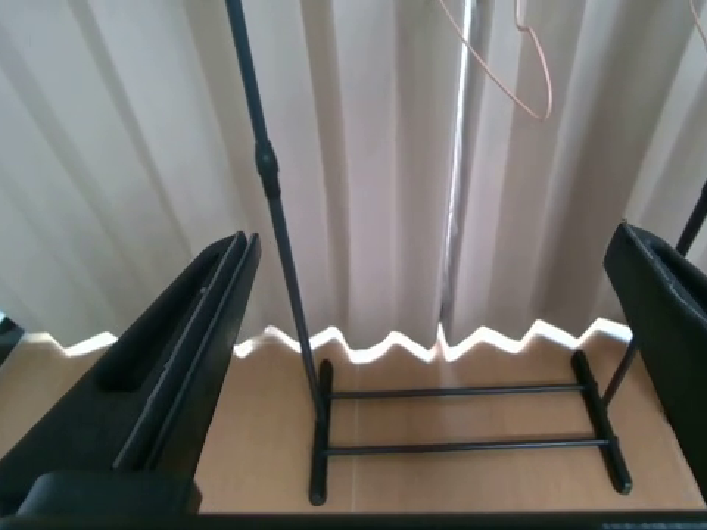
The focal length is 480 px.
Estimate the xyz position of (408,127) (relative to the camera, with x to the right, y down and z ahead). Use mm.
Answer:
(118, -289, 1006)

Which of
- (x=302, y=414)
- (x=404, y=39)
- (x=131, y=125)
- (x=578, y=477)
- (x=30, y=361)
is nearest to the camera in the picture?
(x=404, y=39)

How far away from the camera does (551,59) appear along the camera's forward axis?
0.88 metres

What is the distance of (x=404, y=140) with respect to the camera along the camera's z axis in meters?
1.04

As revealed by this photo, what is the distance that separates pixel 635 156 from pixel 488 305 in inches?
23.27

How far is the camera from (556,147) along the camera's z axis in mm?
984

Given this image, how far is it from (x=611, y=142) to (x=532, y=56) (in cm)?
27.9

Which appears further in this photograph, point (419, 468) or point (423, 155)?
point (419, 468)

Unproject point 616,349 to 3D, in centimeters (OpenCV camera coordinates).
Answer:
(83.1, 26.8, 145.0)

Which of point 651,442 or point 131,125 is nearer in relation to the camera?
point 131,125

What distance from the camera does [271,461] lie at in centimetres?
130.2

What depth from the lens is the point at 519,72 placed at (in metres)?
0.92

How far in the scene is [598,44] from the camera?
843 mm

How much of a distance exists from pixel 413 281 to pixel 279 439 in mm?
569

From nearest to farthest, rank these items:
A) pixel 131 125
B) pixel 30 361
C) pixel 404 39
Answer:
pixel 404 39
pixel 131 125
pixel 30 361

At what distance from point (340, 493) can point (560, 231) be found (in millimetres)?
866

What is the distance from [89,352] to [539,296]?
144.0 cm

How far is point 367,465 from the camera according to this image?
1262 millimetres

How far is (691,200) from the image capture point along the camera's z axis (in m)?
1.10

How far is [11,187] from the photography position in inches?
46.20

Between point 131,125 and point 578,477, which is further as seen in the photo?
point 578,477

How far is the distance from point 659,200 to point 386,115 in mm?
729

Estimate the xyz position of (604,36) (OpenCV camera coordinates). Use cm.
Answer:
(45.7, -41.8, 83.5)
